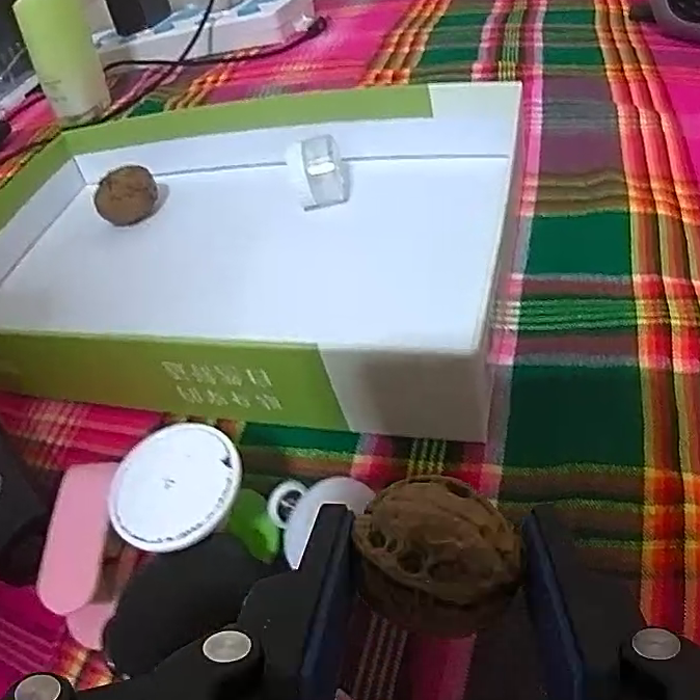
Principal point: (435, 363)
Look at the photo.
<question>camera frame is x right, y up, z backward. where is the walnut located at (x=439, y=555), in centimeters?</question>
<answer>0.1, -3.2, -10.3</answer>
